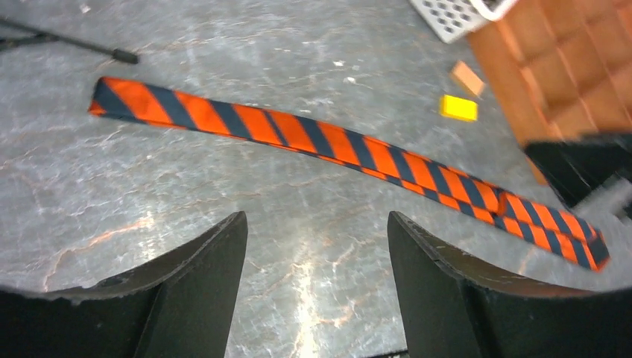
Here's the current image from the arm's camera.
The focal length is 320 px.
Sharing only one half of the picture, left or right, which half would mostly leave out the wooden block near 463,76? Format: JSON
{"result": "left"}

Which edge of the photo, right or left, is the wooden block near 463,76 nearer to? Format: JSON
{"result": "right"}

